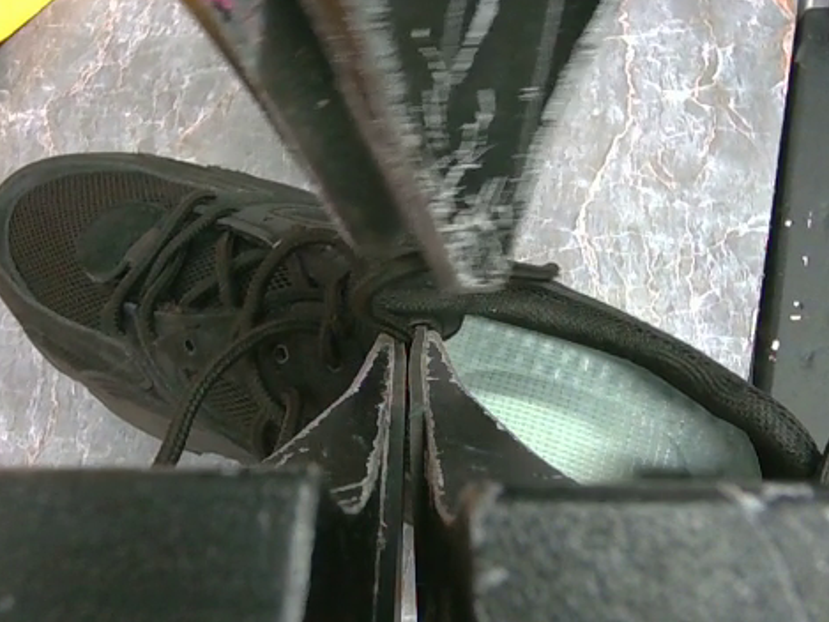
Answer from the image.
what's the forward distance to the shoe at <198, 294> from the fingertips along the gripper's pointing direction
Report lengths in mm. 31mm
The shoe at <198, 294> is to the right of the end effector, true? no
